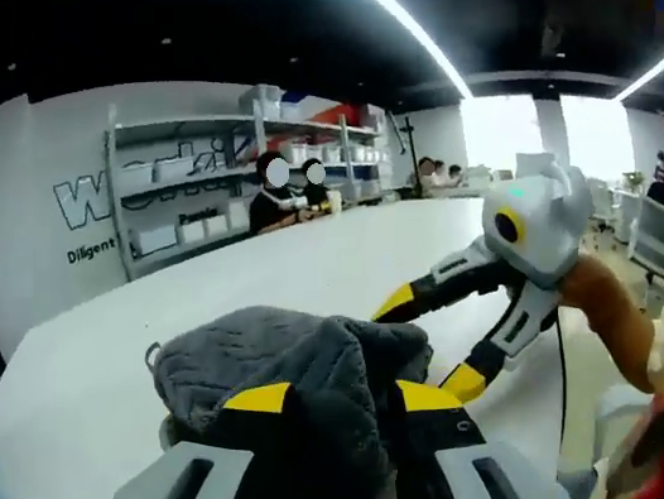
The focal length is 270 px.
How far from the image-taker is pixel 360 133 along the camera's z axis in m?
4.120

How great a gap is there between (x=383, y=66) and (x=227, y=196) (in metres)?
3.053

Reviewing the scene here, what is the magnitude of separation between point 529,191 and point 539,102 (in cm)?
665.2

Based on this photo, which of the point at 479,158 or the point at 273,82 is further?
the point at 479,158

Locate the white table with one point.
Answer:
(349, 250)

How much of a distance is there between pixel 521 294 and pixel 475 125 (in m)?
6.302

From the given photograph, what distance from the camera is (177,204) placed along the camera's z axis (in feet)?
7.980

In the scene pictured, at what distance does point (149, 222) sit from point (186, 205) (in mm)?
458

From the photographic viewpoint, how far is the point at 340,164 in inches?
141.92

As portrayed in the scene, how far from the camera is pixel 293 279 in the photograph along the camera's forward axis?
0.558 m

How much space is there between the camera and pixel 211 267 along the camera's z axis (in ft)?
2.630

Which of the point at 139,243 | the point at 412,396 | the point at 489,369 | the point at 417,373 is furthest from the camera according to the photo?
the point at 139,243

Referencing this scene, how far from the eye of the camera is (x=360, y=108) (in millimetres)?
4748

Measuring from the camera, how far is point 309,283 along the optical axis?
1.711 ft

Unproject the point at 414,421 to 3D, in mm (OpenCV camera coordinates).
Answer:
(28, 58, 74)

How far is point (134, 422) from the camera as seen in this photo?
6.97 inches

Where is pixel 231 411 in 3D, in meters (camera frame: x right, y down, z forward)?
(-0.037, 0.058, 0.080)

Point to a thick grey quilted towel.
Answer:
(298,363)

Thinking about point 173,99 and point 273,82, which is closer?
point 173,99
